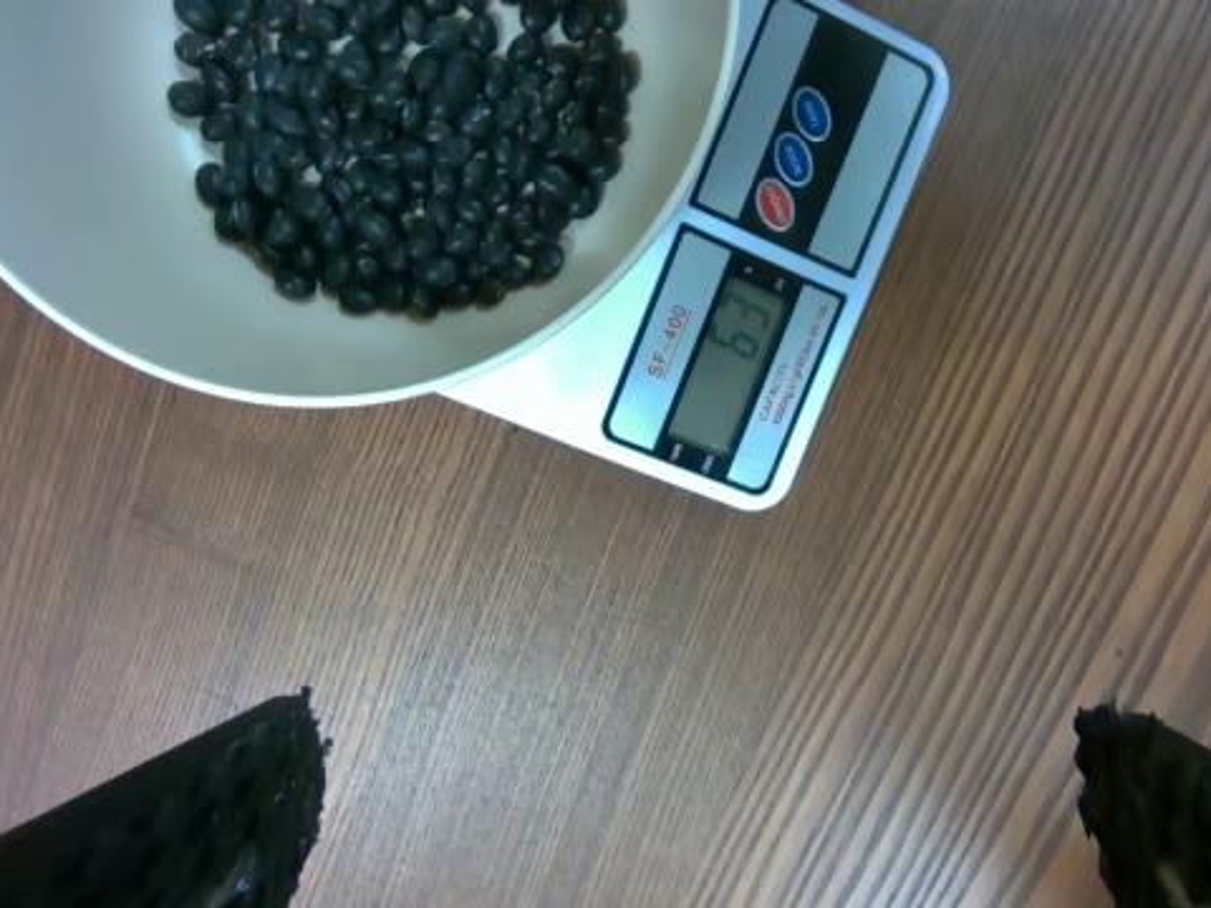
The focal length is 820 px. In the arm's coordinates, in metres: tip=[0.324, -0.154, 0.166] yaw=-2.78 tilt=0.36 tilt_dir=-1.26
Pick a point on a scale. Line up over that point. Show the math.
Scale: pixel (682, 382)
Where the gripper would land: (709, 508)
Offset right in the picture: about -0.009 m
Offset up in the picture: about 0.042 m
Picture right, in the arm's axes = (cos(yaw), sin(yaw)) = (cos(-2.78), sin(-2.78)) = (-0.935, -0.354)
Picture up, in the arm's axes = (-sin(yaw), cos(yaw)) = (0.354, -0.935)
Move = offset right * picture right + offset up * picture up = -0.009 * (-0.935, -0.354) + 0.042 * (0.354, -0.935) = (0.023, -0.036) m
New position = tip + move = (0.324, -0.154) + (0.023, -0.036) = (0.347, -0.190) m
Distance to move = sqrt(0.023^2 + (-0.036)^2) = 0.043 m
Lined up before moving (within 0.02 m)? 0.043 >= 0.02, so no
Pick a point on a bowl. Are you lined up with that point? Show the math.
Bowl: pixel (59, 155)
Where the gripper would land: (709, 508)
Offset right in the picture: about -0.149 m
Offset up in the picture: about 0.093 m
Picture right, in the arm's axes = (cos(yaw), sin(yaw)) = (cos(-2.78), sin(-2.78)) = (-0.935, -0.354)
Picture up, in the arm's axes = (-sin(yaw), cos(yaw)) = (0.354, -0.935)
Move = offset right * picture right + offset up * picture up = -0.149 * (-0.935, -0.354) + 0.093 * (0.354, -0.935) = (0.172, -0.034) m
New position = tip + move = (0.324, -0.154) + (0.172, -0.034) = (0.496, -0.188) m
Distance to move = sqrt(0.172^2 + (-0.034)^2) = 0.175 m
Lined up (within 0.02 m)? 0.175 >= 0.02, so no
